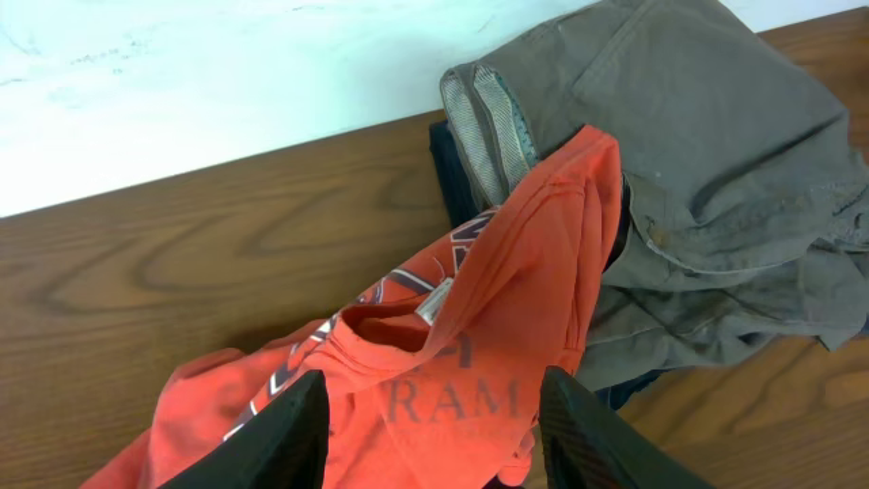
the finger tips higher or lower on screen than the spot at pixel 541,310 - lower
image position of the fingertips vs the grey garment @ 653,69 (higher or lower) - lower
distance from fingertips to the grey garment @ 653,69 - 12.2 inches
